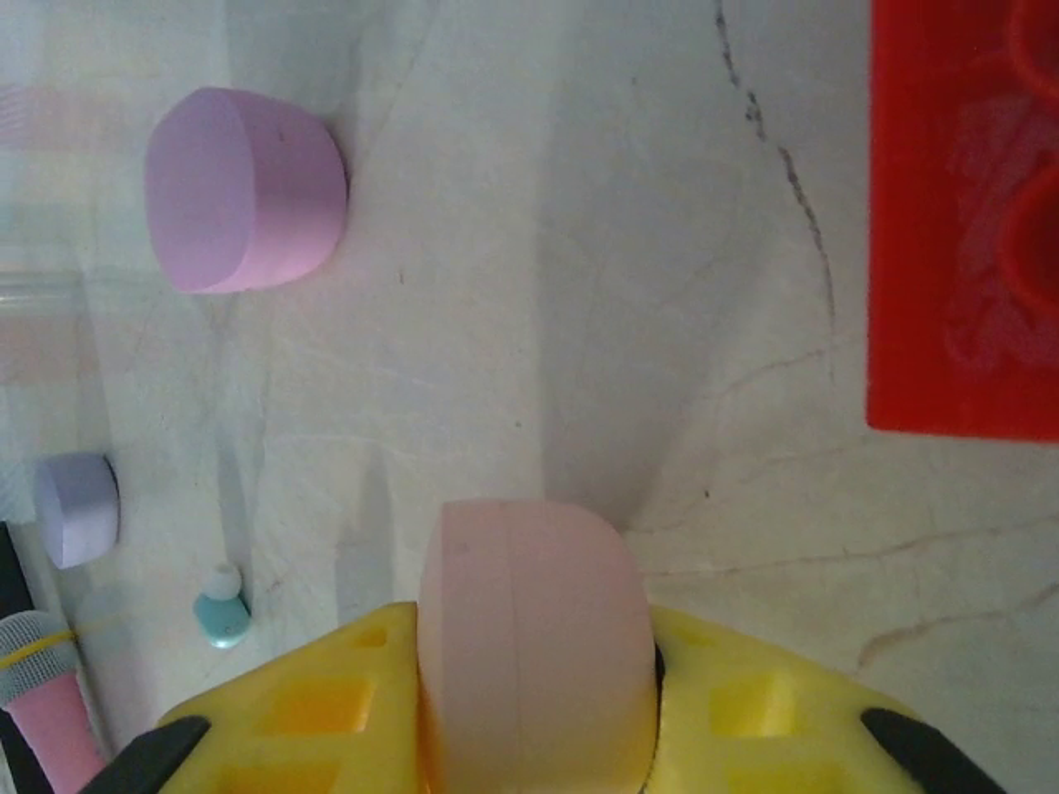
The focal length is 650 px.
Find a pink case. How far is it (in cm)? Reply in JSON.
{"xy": [244, 182], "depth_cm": 12.7}
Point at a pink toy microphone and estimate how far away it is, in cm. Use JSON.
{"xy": [42, 698], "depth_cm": 39.3}
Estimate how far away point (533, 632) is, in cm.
6.5
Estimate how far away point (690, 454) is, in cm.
9.9
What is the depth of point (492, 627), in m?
0.065
